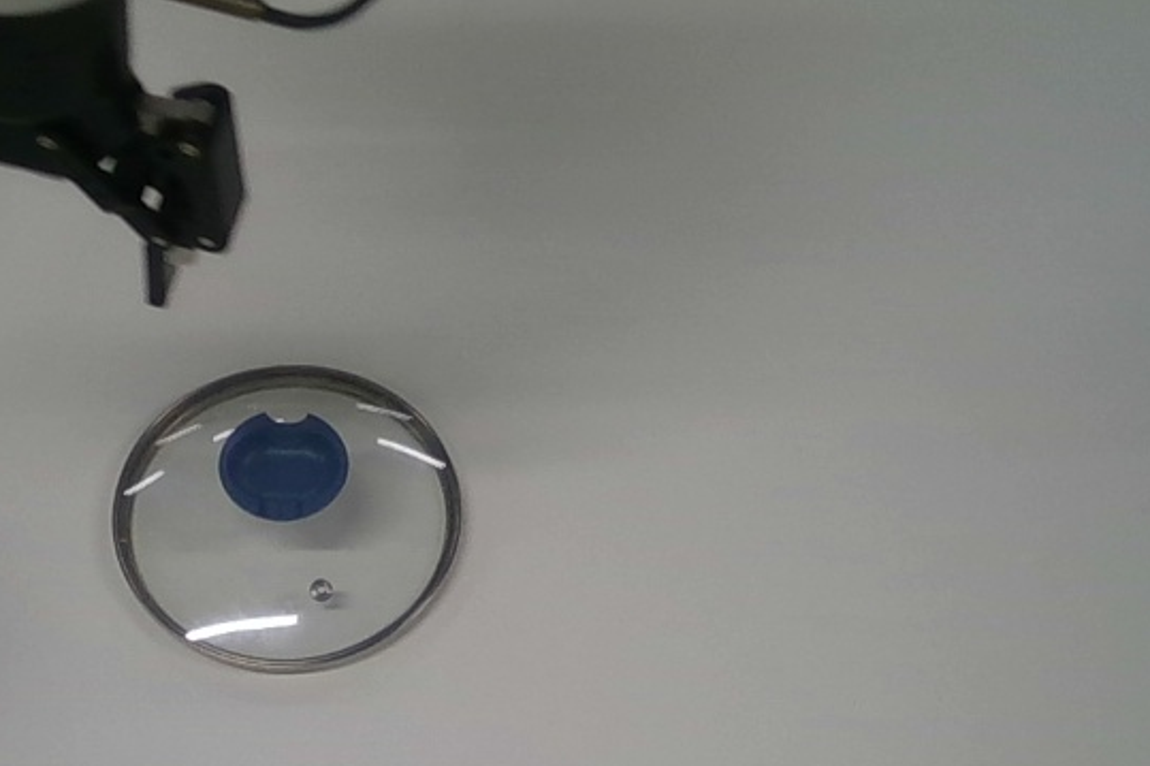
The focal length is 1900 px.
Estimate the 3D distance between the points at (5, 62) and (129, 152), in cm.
9.4
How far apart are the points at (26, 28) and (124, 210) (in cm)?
10.1
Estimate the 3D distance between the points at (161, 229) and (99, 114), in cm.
5.5
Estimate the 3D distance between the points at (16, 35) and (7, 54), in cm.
0.9
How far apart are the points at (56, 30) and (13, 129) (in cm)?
7.6
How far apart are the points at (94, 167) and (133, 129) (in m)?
0.02
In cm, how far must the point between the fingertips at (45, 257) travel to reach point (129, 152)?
7.1
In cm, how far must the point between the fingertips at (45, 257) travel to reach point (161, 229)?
7.2
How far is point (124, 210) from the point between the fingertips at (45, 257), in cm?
7.4
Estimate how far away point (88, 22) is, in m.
0.60
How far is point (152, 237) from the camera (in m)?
0.70
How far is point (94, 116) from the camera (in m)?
0.65
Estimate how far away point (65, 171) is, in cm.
66.8
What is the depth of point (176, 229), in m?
0.70
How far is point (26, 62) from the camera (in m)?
0.60
